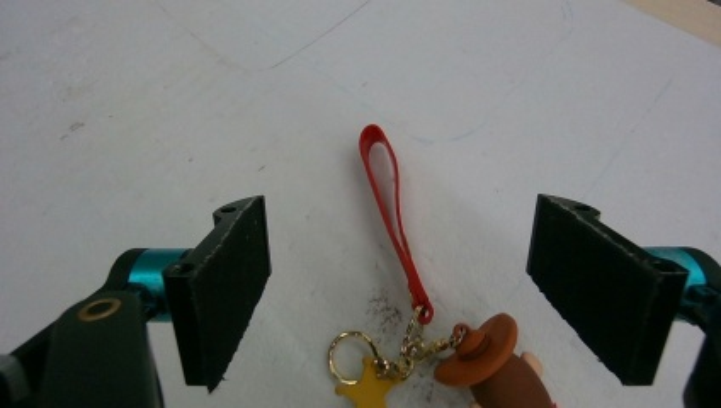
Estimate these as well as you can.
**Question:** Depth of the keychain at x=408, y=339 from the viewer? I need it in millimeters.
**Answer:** Roughly 173 mm.

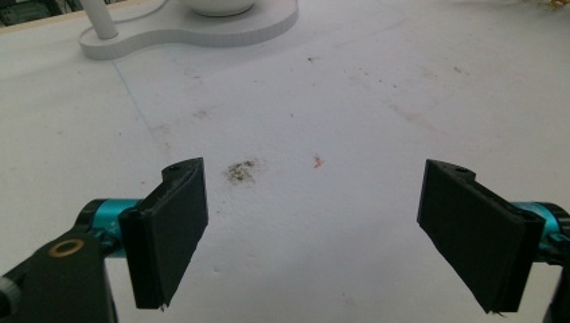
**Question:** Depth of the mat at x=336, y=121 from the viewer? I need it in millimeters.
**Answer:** Roughly 245 mm.

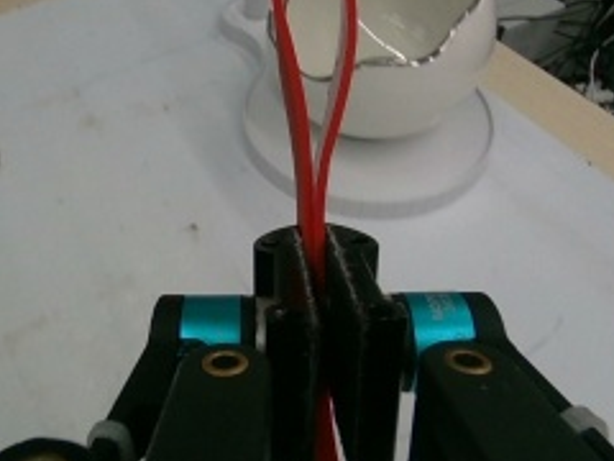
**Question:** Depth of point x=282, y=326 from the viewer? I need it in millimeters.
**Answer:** Roughly 80 mm.

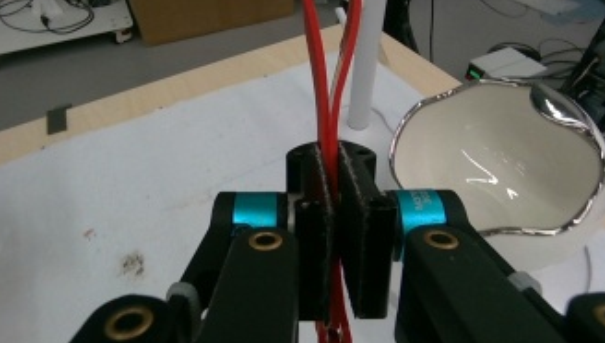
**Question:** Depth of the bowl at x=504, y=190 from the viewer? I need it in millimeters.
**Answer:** Roughly 306 mm.

